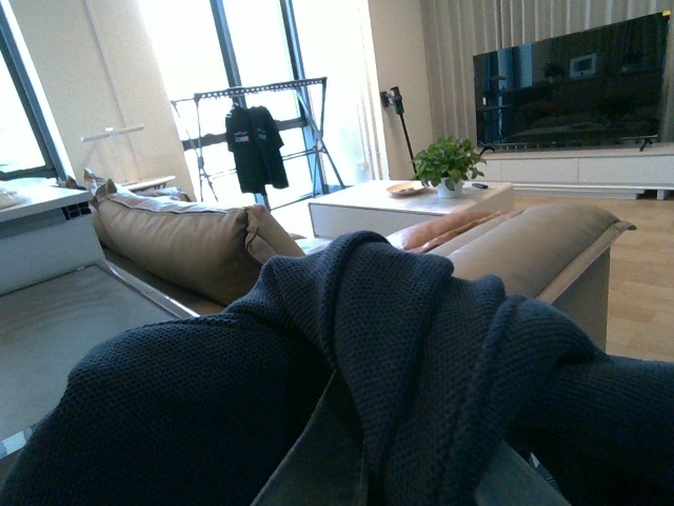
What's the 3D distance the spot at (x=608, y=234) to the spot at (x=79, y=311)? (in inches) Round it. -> 44
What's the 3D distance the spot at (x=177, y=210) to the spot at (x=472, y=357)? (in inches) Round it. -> 36
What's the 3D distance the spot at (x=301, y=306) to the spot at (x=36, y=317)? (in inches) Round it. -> 22
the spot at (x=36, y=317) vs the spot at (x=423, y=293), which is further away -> spot at (x=36, y=317)
